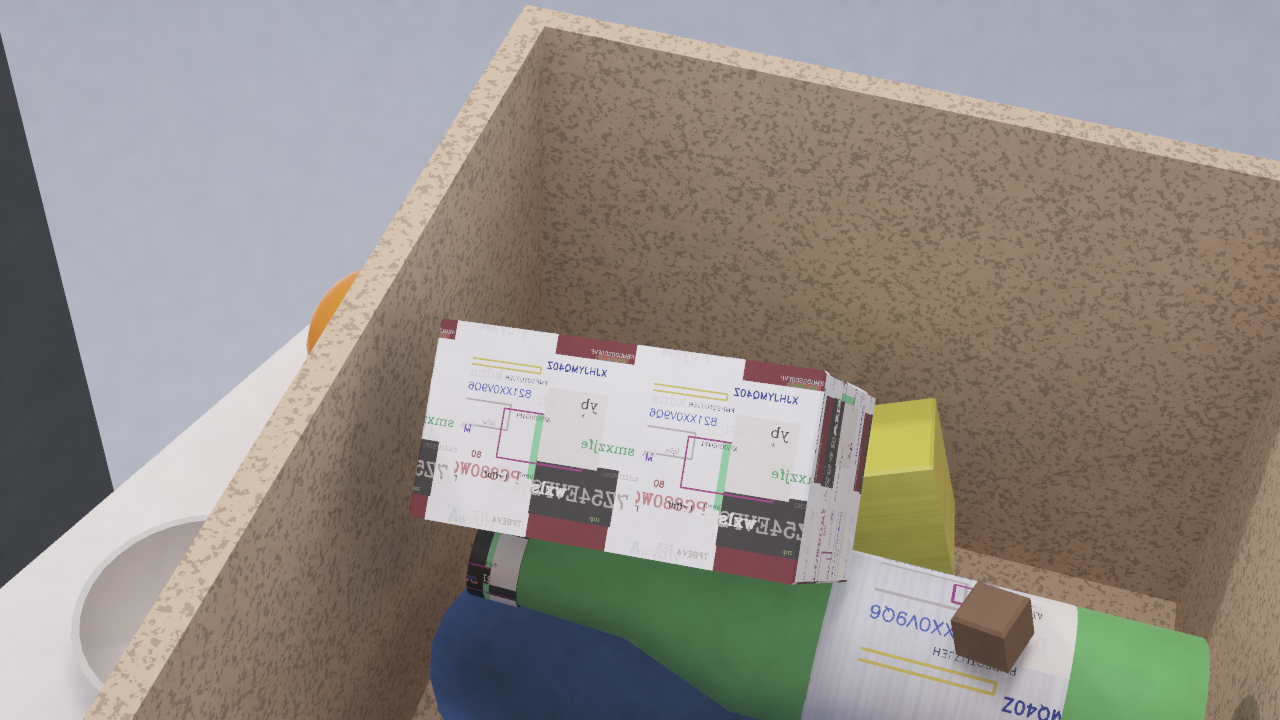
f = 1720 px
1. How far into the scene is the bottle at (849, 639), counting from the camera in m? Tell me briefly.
About 0.525 m.
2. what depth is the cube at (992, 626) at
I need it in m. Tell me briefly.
About 0.502 m.
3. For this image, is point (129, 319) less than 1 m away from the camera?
no
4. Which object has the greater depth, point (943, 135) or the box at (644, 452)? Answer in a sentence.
I'd go with point (943, 135).
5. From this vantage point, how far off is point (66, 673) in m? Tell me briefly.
Maybe 0.666 m.
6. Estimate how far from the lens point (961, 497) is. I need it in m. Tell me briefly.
Depth: 0.709 m.
